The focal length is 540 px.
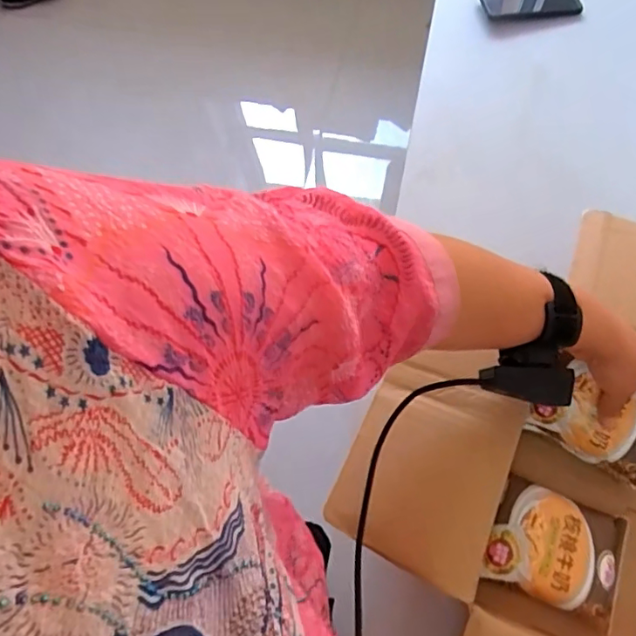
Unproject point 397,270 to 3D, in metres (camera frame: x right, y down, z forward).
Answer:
(0.050, -0.030, 0.323)

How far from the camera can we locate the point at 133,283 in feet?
0.600

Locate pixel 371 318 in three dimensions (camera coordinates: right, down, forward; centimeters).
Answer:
(3.4, -0.2, 32.9)

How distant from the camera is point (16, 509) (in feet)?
0.525

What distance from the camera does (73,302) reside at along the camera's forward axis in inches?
6.30

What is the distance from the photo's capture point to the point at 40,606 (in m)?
0.164

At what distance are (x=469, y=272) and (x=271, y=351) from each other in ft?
0.609

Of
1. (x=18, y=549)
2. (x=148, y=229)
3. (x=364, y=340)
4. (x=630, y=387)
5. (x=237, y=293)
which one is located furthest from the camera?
(x=630, y=387)

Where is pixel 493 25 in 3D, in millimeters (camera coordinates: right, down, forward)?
(269, -449, 746)

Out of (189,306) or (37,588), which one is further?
(189,306)

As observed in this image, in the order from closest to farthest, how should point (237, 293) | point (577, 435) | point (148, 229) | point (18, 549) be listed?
point (18, 549) < point (148, 229) < point (237, 293) < point (577, 435)

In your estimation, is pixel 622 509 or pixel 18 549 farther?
pixel 622 509

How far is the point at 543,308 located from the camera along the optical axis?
38.7 cm

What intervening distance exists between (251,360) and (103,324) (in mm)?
75

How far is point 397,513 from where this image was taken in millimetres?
470

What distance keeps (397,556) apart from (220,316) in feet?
1.080

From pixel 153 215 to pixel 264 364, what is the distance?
7.9cm

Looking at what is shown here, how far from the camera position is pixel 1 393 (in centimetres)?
15.3

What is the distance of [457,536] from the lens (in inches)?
17.99

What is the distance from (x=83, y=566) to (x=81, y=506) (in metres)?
0.016

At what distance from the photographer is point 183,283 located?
198 mm

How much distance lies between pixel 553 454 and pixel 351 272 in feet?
1.285

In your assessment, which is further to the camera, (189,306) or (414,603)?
(414,603)
